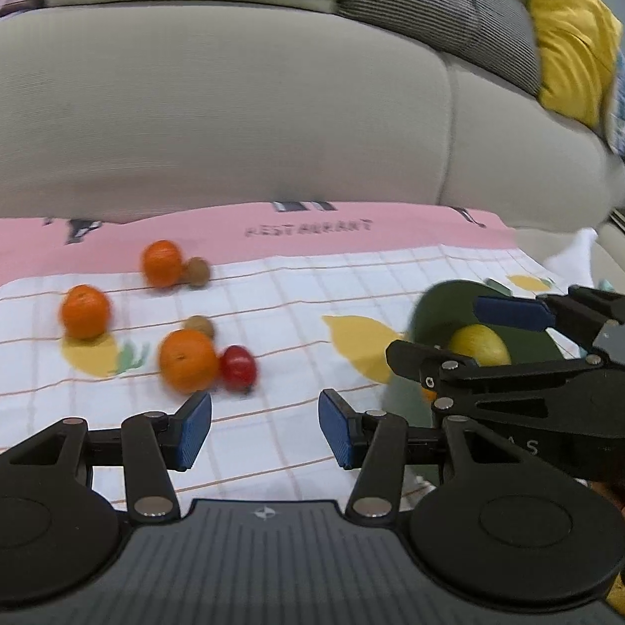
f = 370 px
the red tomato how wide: I'd estimate 2.9 centimeters.
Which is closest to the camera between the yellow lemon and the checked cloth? The nearer one is the yellow lemon.
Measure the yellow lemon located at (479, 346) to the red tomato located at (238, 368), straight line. Estimated: 20.5 centimeters.
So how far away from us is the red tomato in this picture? Depth: 27.3 centimeters.
